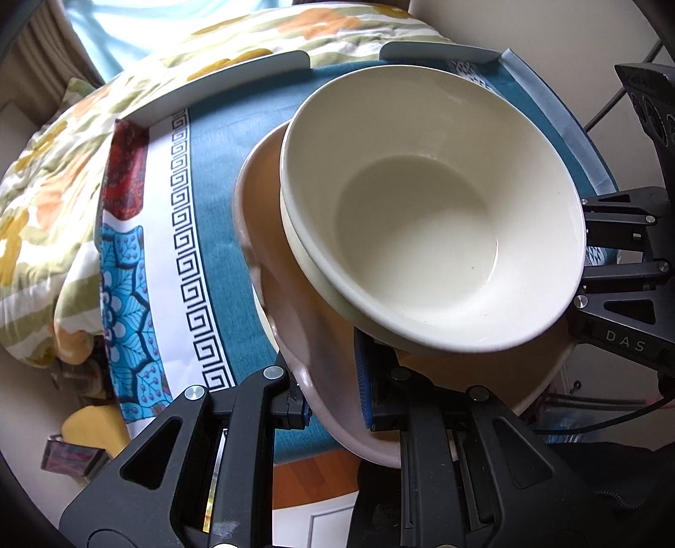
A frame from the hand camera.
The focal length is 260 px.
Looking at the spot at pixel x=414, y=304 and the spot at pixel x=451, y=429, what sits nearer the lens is the spot at pixel x=451, y=429.
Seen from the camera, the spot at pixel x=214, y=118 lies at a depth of 25 cm.
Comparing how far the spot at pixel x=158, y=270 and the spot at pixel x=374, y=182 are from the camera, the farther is the spot at pixel x=158, y=270.
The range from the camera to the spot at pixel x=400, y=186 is 12 cm.
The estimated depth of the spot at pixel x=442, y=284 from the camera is 11 cm.
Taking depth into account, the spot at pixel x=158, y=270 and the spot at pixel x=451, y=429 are 24 cm apart.
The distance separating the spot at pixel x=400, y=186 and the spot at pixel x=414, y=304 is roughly 6 cm.
